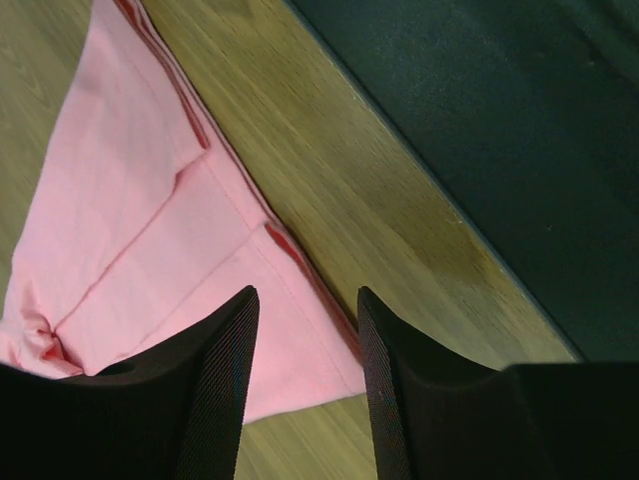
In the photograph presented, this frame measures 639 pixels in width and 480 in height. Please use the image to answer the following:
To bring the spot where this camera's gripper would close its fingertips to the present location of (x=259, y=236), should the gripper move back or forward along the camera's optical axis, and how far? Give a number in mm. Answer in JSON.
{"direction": "forward", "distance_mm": 51}

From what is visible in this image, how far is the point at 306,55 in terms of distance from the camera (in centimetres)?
16.0

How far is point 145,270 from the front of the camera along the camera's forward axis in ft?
0.92

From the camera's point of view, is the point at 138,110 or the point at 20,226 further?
the point at 20,226

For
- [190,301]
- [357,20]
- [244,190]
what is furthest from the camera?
[190,301]

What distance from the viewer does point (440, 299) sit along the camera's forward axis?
6.26 inches

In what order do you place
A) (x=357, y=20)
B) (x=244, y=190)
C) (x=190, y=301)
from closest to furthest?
(x=357, y=20)
(x=244, y=190)
(x=190, y=301)

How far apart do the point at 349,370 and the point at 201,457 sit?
12.5 cm

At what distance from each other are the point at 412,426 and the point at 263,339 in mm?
177

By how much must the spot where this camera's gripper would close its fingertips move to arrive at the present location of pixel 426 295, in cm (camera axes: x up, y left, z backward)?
(-0.4, -4.9, -1.2)

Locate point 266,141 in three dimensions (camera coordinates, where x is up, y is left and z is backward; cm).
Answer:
(4.9, 2.7, -18.5)

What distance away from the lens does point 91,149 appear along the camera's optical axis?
0.27m

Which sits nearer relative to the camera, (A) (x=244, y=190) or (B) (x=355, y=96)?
(B) (x=355, y=96)

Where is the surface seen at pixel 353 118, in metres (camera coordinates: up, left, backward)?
(0.051, -0.013, -0.156)

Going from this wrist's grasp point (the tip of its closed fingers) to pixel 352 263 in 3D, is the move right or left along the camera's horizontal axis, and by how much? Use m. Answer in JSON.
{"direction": "right", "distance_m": 0.020}

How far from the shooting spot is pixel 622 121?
11.1 cm

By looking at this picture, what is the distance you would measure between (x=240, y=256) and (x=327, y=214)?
65mm

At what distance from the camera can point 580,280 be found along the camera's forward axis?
12.9cm

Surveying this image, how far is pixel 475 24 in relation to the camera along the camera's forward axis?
0.404 feet

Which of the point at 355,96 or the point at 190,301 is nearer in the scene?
the point at 355,96

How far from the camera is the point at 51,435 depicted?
0.04 metres

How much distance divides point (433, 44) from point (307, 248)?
102mm

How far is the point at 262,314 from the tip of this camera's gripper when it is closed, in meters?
0.08

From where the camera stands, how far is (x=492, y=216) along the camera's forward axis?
0.14m

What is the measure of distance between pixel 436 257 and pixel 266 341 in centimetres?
11.8

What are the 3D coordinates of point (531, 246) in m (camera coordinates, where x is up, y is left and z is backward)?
(0.000, -0.072, -0.134)

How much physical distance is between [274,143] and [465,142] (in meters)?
0.09
